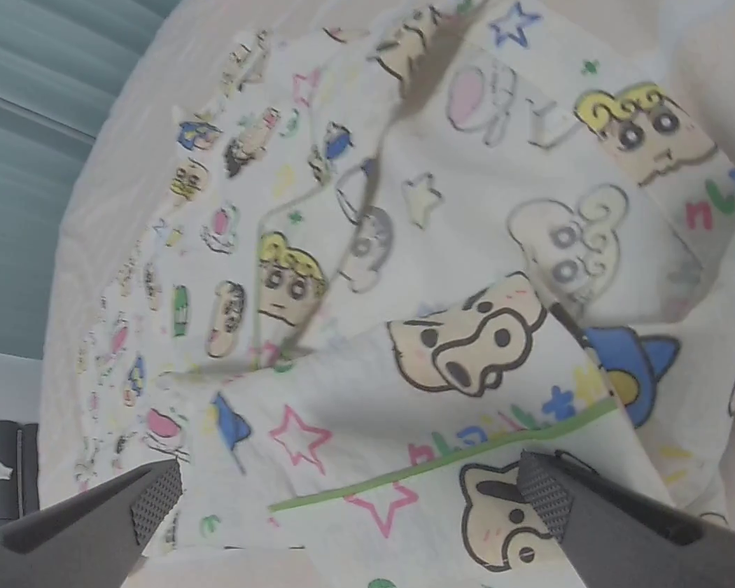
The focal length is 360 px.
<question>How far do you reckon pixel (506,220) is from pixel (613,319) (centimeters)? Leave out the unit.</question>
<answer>5.0</answer>
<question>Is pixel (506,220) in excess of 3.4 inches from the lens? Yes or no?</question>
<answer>yes</answer>
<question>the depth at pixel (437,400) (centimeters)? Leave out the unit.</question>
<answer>10.8</answer>
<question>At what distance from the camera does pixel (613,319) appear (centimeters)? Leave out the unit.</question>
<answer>10.3</answer>
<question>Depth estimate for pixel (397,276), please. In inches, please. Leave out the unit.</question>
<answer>6.3</answer>
